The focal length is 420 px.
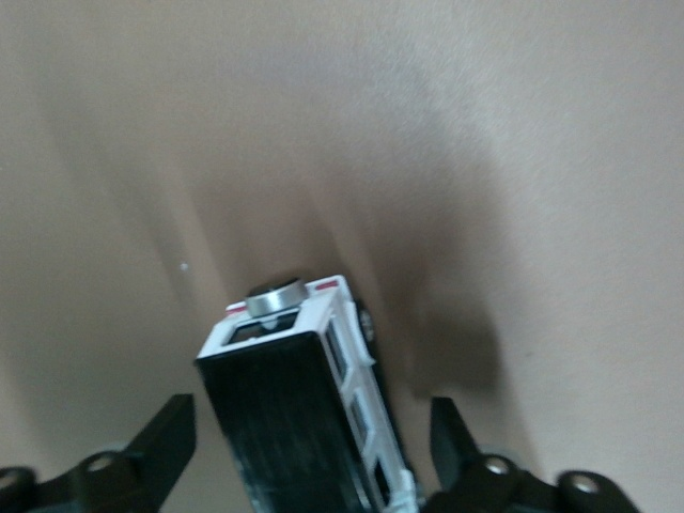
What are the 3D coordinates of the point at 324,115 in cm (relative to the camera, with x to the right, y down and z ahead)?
(-0.8, -5.4, 15.7)

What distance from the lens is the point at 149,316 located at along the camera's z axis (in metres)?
0.187

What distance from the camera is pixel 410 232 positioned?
0.528ft

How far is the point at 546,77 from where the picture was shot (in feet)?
0.467

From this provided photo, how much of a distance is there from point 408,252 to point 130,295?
4.94 inches

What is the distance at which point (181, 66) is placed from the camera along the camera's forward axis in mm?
161

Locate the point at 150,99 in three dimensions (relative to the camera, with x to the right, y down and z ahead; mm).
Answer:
(-78, -64, 165)

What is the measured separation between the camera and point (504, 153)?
0.150m

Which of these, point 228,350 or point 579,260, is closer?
point 228,350

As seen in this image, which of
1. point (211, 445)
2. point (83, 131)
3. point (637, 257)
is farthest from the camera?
point (211, 445)

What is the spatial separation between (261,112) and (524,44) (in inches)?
3.84

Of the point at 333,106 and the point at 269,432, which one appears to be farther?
the point at 333,106

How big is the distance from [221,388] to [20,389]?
14.9cm

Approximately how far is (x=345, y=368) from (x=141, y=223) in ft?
0.360

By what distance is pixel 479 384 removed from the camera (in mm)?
170

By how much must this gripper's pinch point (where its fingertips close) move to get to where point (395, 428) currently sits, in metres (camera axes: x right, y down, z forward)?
(0.033, 0.014, 0.016)

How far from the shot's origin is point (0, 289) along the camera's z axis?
0.644 ft

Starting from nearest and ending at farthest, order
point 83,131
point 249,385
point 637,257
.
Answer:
1. point 249,385
2. point 637,257
3. point 83,131

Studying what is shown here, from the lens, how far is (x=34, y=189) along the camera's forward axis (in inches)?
7.18

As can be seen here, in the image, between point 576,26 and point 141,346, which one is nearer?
point 576,26

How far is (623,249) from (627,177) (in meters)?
0.026

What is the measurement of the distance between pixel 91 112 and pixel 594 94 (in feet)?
0.636

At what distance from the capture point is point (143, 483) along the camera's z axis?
0.112 m

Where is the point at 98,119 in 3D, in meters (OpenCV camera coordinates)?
(-0.102, -0.058, 0.171)

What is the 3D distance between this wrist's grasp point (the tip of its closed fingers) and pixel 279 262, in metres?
0.061

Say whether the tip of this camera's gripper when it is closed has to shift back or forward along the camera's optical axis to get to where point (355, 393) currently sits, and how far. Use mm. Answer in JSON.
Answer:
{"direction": "back", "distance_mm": 25}

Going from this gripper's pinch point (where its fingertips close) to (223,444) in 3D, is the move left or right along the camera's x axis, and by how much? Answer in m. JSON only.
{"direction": "left", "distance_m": 0.047}
